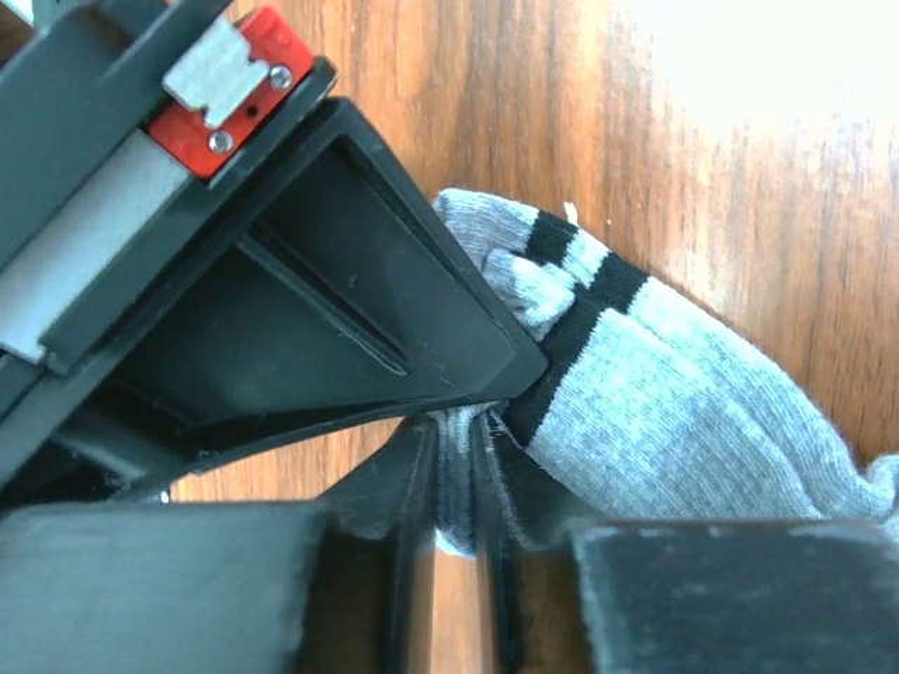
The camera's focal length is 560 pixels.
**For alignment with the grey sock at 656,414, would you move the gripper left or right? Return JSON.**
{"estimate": "right"}

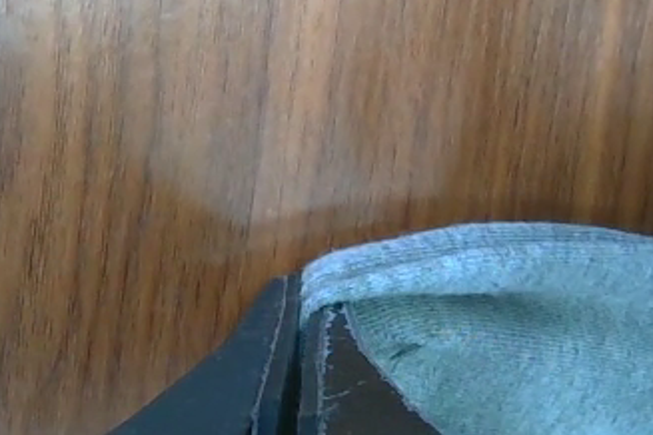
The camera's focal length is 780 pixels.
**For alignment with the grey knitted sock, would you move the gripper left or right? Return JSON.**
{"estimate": "right"}

